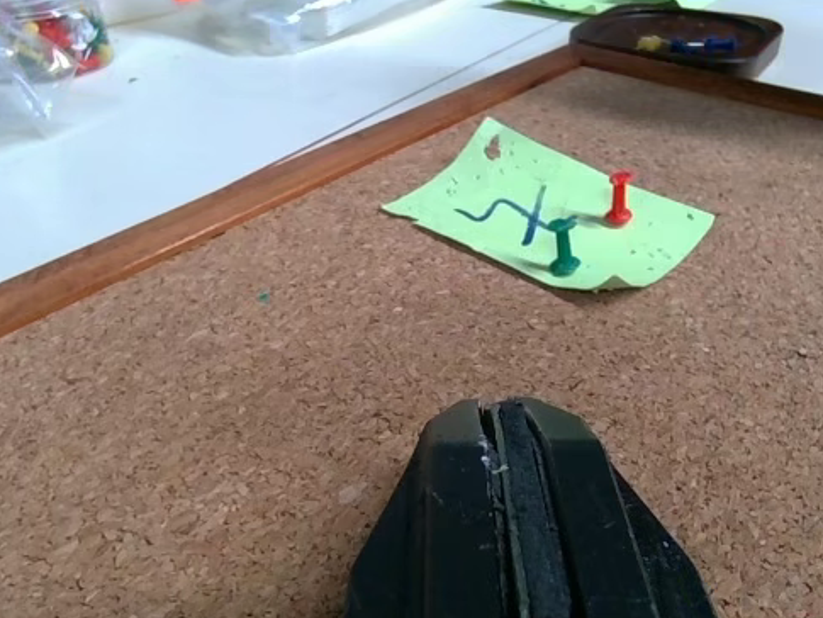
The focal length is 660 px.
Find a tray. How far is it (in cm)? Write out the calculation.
Location: (679, 34)
Endpoints: (597, 15), (778, 53)
Size in the image = sqrt((778 - 597)^2 + (53 - 15)^2) = 185 px
Real size: about 9.6 cm
Depth = focal length * real size / size in the image = 660 * 9.6 / 185 = 34.2 cm
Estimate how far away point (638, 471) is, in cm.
11.6
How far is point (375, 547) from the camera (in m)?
0.077
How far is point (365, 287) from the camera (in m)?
0.161
